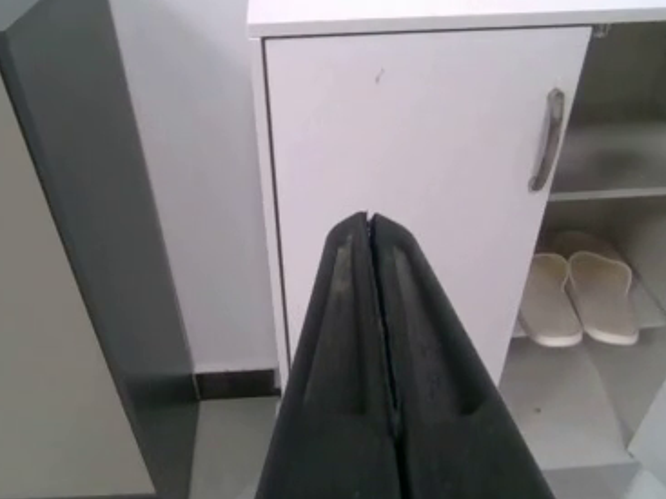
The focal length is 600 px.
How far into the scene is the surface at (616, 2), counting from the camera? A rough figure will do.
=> Around 44 cm.
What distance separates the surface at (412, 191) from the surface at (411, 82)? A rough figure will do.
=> Around 10 cm.
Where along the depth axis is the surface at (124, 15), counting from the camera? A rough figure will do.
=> Around 67 cm.
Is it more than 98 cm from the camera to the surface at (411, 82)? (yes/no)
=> No.
